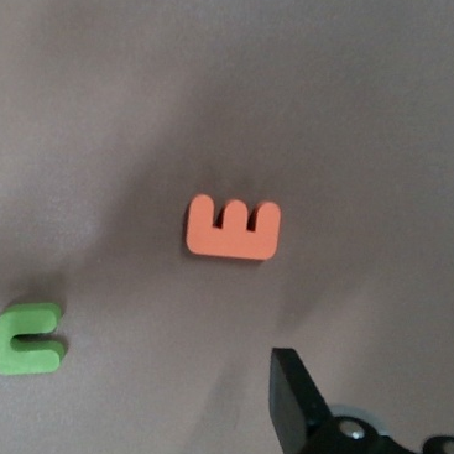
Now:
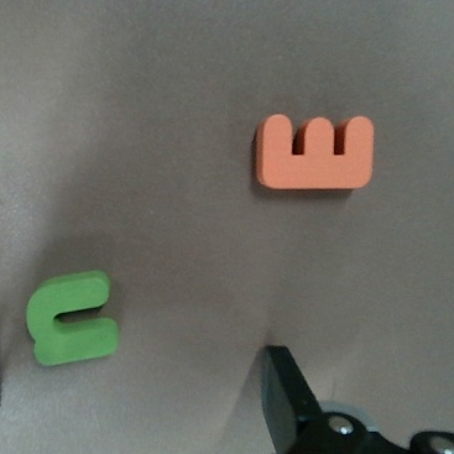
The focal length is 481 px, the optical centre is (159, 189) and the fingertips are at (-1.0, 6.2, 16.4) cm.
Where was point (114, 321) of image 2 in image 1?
[61, 345]
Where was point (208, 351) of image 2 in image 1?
[137, 377]
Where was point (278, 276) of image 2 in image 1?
[199, 323]
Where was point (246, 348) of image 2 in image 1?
[172, 376]
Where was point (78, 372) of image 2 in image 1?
[29, 383]
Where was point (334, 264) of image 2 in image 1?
[244, 318]
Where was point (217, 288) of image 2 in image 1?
[148, 327]
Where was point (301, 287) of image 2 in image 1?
[217, 334]
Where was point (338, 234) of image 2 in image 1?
[249, 294]
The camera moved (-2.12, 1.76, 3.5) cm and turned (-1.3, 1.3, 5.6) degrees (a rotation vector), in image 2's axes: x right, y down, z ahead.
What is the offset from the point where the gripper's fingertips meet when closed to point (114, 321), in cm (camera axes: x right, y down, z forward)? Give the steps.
In image 1: (61, 345)
Lens distortion: small
With the camera's turn undone = (61, 345) rotated by (1.3, -1.3, -5.6) degrees = (66, 343)
Disparity in x = 66 - 114 = -48 px
Pixels from centre = 66 - 159 = -93 px
Depth = (focal length * move right - pixels from centre * move ahead) / disparity = (481 * (-2.12) - (-93) * 3.5) / (-48) = (-1019.72 - (-325.5)) / (-48) = -694.22 / (-48) = 14.5 cm
Right of the camera = (x - centre x) * depth / focal length = (114 - 159) * 14.5 / 481 = -1.4 cm
Down from the camera = (y - centre y) * depth / focal length = (321 - 189) * 14.5 / 481 = 4.0 cm
From the fingertips = (right, down, depth) - fingertips = (-1.4, 4.0, 14.5) - (-1.0, 6.2, 16.4) = (-0.4, -2.2, -1.9) cm
Between the fingers? no
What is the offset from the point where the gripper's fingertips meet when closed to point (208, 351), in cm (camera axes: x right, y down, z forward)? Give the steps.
In image 1: (137, 377)
Lens distortion: small
With the camera's turn undone = (137, 377) rotated by (1.3, -1.3, -5.6) degrees = (144, 366)
Disparity in x = 144 - 208 = -64 px
Pixels from centre = 144 - 159 = -15 px
Depth = (focal length * move right - pixels from centre * move ahead) / disparity = (481 * (-2.12) - (-15) * 3.5) / (-64) = (-1019.72 - (-52.5)) / (-64) = -967.22 / (-64) = 15.1 cm
Right of the camera = (x - centre x) * depth / focal length = (208 - 159) * 15.1 / 481 = 1.5 cm
Down from the camera = (y - centre y) * depth / focal length = (351 - 189) * 15.1 / 481 = 5.1 cm
From the fingertips = (right, down, depth) - fingertips = (1.5, 5.1, 15.1) - (-1.0, 6.2, 16.4) = (2.5, -1.1, -1.3) cm
Between the fingers? maybe
